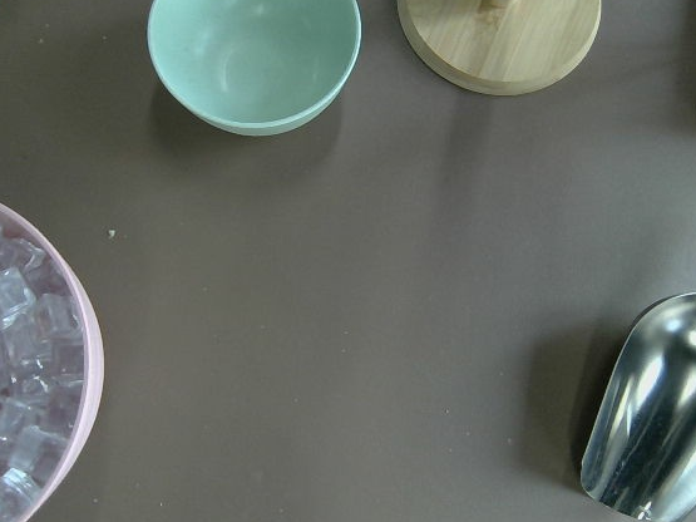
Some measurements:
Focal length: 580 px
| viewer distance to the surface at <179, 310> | 39 cm |
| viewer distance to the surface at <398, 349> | 39 cm |
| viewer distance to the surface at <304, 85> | 40 cm |
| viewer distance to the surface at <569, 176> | 41 cm |
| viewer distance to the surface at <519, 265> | 40 cm |
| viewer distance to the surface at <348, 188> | 41 cm |
